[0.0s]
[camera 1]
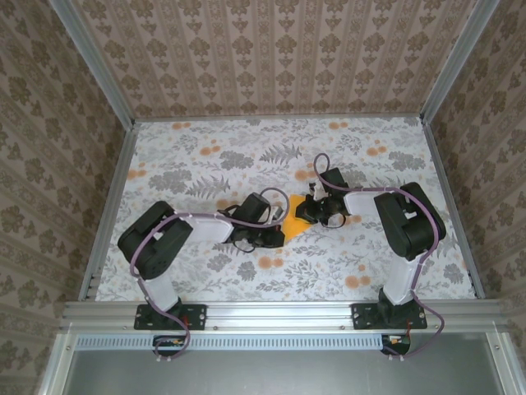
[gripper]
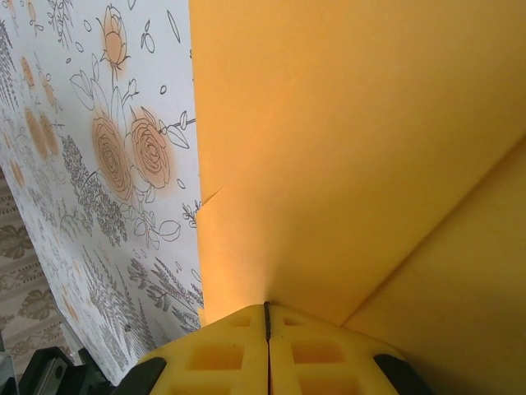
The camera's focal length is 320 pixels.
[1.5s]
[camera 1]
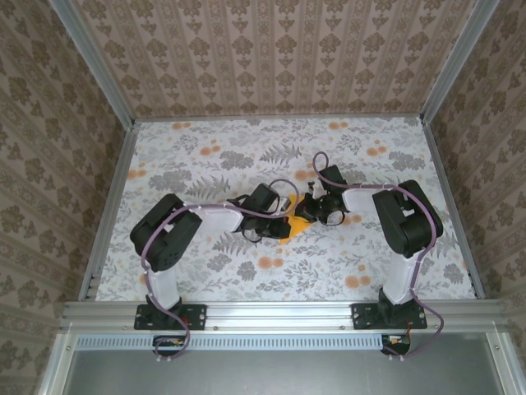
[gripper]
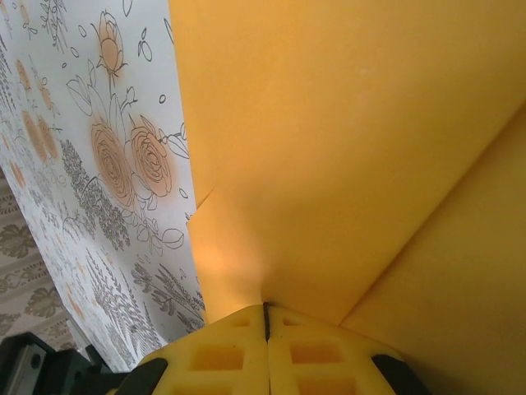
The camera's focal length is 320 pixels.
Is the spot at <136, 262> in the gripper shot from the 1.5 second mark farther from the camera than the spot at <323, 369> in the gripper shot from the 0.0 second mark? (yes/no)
Yes.
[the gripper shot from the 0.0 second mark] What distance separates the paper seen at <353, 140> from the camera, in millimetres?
59
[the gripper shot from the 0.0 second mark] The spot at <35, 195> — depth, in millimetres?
347
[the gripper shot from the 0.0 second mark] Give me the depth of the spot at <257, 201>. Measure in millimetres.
82
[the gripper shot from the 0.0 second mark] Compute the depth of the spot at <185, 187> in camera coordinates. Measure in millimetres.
106
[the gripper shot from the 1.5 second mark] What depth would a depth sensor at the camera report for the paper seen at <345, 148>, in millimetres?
61
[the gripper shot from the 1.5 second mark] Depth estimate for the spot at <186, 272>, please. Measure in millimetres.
126
